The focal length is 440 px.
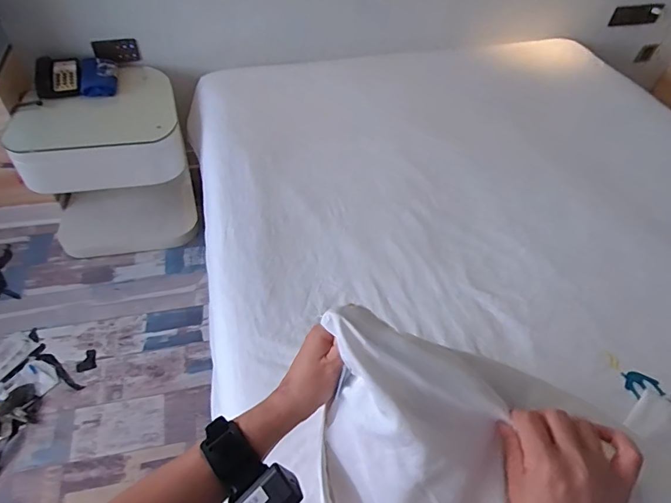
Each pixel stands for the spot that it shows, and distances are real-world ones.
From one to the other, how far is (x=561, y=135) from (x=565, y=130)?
0.03m

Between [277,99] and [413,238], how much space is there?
70.3 centimetres

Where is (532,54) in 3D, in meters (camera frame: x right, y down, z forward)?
(0.862, -0.872, 2.010)

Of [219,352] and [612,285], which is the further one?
[612,285]

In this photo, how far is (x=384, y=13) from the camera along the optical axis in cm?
198.5

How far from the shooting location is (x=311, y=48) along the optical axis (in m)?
1.99

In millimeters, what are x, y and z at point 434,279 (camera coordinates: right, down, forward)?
(251, 72, 1153)

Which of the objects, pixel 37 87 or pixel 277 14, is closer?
pixel 37 87

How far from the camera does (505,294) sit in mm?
1113

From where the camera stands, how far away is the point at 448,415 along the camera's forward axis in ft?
1.11

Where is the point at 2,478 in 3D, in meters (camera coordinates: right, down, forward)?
(-0.970, 0.660, 1.202)

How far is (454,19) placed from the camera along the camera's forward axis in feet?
6.66

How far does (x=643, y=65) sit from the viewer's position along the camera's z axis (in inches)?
92.30

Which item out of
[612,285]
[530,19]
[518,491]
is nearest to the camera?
[518,491]

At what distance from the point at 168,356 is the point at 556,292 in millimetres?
1217

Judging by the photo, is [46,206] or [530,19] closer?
[46,206]

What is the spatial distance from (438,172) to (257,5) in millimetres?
1047

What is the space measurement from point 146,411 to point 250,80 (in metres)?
1.18

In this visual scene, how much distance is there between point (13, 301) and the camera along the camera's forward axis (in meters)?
1.58

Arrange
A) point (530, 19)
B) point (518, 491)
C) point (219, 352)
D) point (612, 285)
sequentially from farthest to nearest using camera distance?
point (530, 19) → point (612, 285) → point (219, 352) → point (518, 491)

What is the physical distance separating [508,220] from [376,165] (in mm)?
437

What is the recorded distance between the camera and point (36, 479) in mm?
1208

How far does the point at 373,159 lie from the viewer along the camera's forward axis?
1.48 meters
